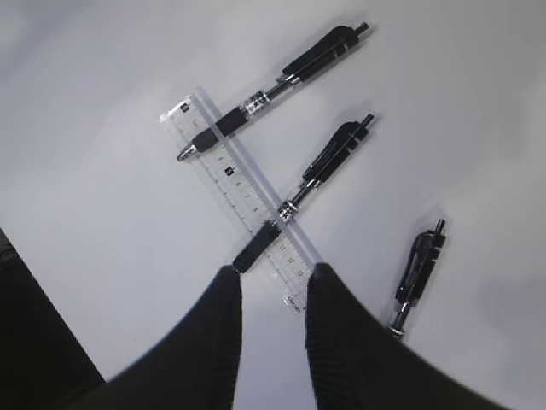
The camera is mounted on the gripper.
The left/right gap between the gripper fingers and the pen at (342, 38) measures 47 mm right.
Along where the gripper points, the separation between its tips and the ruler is 153 mm.
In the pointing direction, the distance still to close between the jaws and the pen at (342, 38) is 170 mm.
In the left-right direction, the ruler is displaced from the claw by 11 mm left.
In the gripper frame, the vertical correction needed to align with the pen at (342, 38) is 50 mm up.
